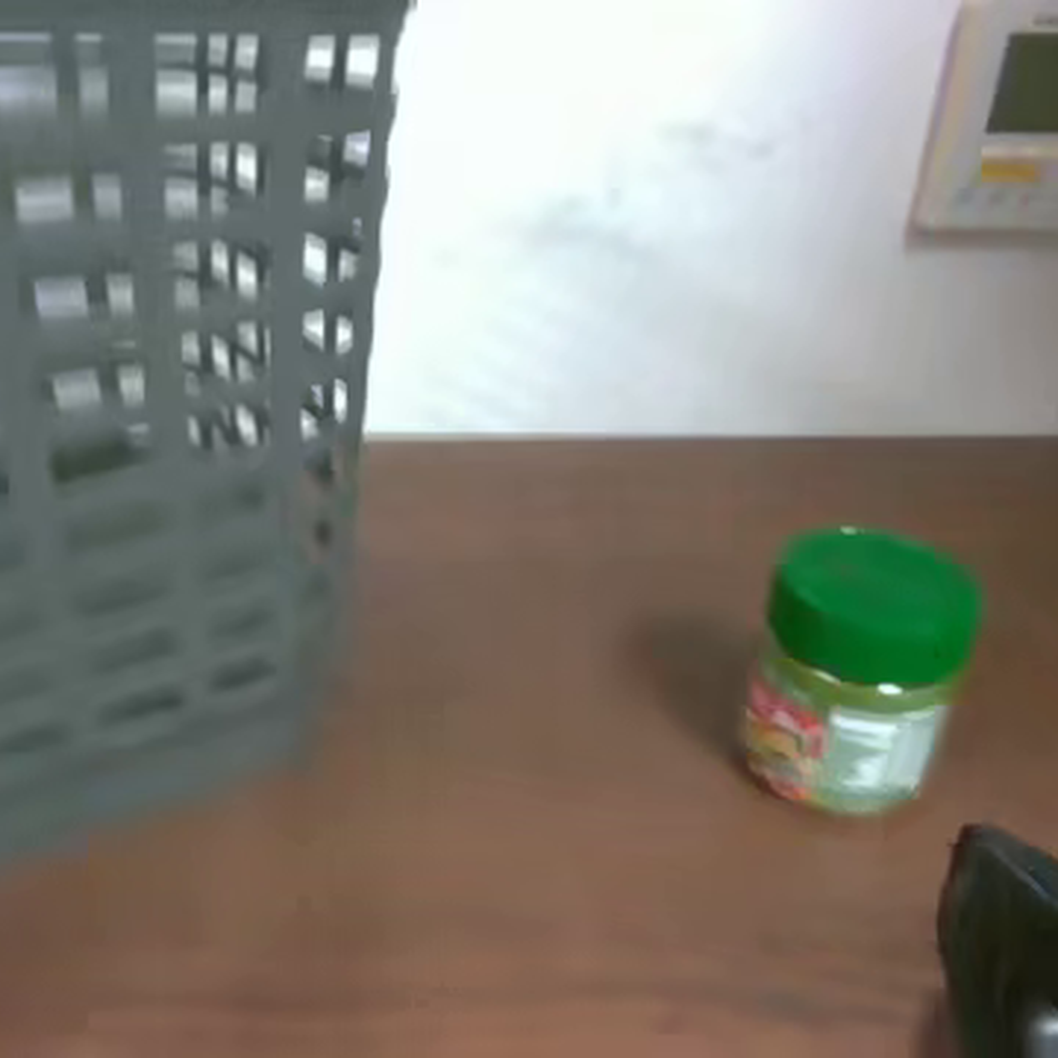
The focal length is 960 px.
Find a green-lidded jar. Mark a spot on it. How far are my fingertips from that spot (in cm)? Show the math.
Where the fingertips would meet: pixel (453, 876), depth: about 9.5 cm
Green-lidded jar: pixel (871, 615), depth: about 30.5 cm
Forward = object depth - fingertip depth = 30.5 - 9.5 = 21.0 cm
Right of the fingertips: about 13.3 cm
Down from the fingertips: about -0.6 cm
Distance = sqrt(forward^2 + right^2 + down^2) = sqrt(21.0^2 + 13.3^2 + (-0.6)^2) = 24.9 cm
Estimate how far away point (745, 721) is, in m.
0.36
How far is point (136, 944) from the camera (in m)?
0.29
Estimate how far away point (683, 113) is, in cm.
54.7
